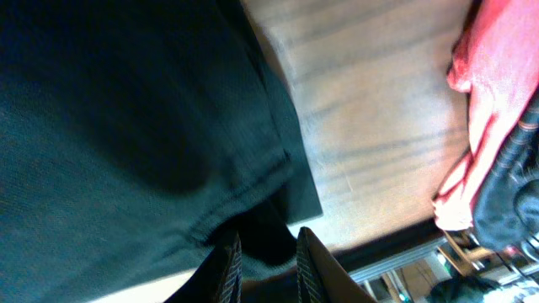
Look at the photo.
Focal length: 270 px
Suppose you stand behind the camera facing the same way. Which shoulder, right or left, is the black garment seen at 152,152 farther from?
Right.
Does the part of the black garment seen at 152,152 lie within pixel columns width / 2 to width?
No.
